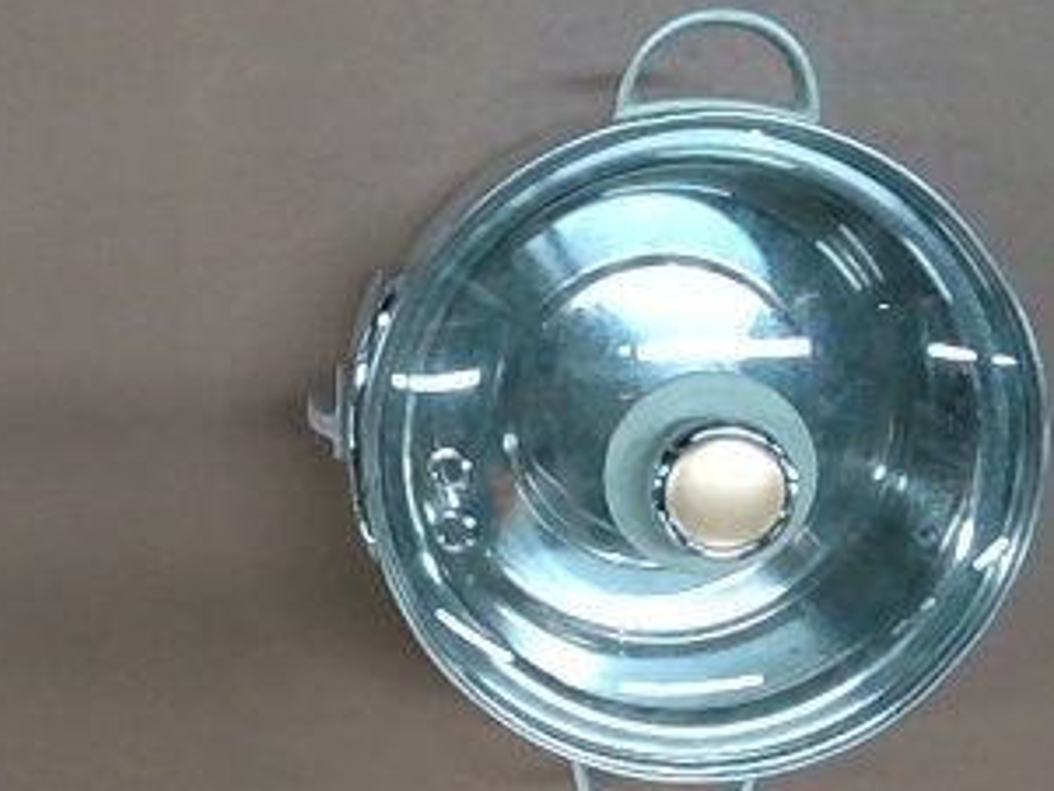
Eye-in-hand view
How wide should I open the fingers to get around the pot?

0.240 m.

